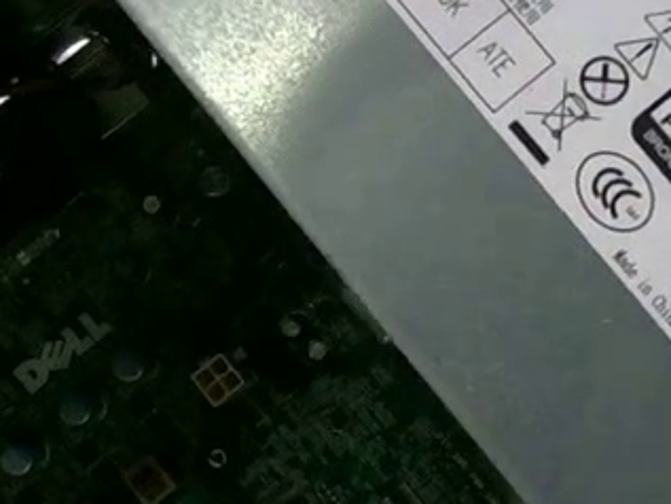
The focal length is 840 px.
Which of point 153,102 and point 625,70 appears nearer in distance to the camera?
point 625,70

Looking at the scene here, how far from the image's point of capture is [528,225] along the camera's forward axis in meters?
0.07

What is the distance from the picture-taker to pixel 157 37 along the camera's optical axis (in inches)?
3.14

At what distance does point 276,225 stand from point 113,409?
62mm

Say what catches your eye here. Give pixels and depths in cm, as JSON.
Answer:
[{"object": "power supply", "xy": [629, 219], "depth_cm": 7.3}]

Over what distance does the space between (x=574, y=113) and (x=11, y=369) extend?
187mm

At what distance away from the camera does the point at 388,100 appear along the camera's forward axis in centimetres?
7.6

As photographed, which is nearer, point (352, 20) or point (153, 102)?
point (352, 20)

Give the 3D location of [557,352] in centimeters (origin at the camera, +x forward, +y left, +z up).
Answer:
(7.2, -2.0, -0.9)

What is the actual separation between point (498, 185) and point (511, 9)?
1.6cm

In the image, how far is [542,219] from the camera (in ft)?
0.24

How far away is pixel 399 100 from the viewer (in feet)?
0.25

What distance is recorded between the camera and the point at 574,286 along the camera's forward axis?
0.07 m

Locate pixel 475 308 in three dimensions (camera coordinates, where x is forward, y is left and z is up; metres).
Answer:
(0.074, -0.012, -0.005)

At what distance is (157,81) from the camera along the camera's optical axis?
206mm

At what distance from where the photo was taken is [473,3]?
0.250 feet

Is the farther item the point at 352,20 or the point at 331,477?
the point at 331,477
